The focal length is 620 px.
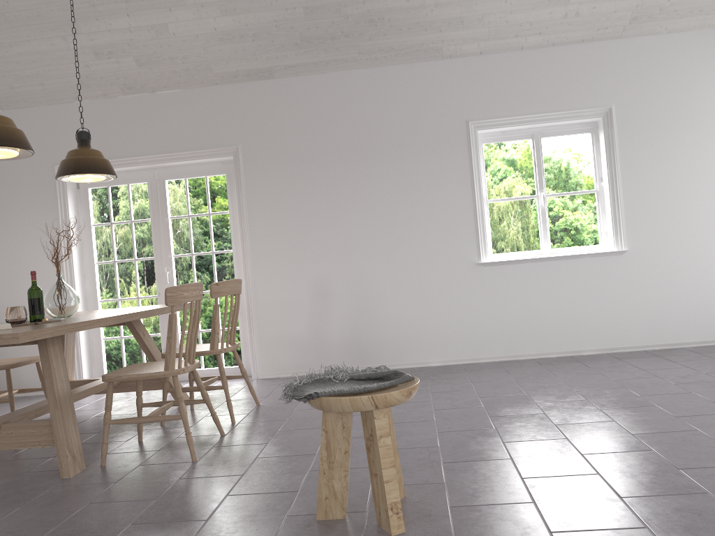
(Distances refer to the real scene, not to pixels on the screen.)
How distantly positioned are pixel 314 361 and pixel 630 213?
2.99m

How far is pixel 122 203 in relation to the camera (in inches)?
229

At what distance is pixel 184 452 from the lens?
10.9 ft

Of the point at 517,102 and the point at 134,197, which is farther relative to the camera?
the point at 134,197

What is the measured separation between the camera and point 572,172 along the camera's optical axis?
5472mm

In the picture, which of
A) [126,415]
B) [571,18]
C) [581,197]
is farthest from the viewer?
[581,197]

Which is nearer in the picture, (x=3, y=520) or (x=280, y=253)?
(x=3, y=520)

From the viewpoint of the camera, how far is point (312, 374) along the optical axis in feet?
7.58

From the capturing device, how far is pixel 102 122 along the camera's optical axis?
561 centimetres

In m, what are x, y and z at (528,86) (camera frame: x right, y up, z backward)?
(1.46, 1.56, -5.30)

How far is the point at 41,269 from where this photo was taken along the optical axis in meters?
5.67

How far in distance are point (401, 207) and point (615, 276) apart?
1.90 m

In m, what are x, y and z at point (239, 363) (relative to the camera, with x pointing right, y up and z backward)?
(-0.82, -0.66, -4.30)

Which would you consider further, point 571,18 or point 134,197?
point 134,197

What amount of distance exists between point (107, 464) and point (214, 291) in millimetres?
1200

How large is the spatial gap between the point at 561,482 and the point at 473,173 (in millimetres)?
3358

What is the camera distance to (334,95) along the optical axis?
5.44 meters

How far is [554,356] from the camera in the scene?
17.3 feet

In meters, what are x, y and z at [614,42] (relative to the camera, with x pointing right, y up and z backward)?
(2.17, 1.91, -5.23)

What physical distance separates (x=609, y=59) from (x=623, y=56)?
0.12 meters

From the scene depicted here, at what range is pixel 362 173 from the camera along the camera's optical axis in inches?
213

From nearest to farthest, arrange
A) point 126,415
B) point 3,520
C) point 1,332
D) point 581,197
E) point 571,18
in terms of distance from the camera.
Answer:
point 3,520 < point 1,332 < point 126,415 < point 571,18 < point 581,197

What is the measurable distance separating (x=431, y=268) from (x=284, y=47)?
7.39ft
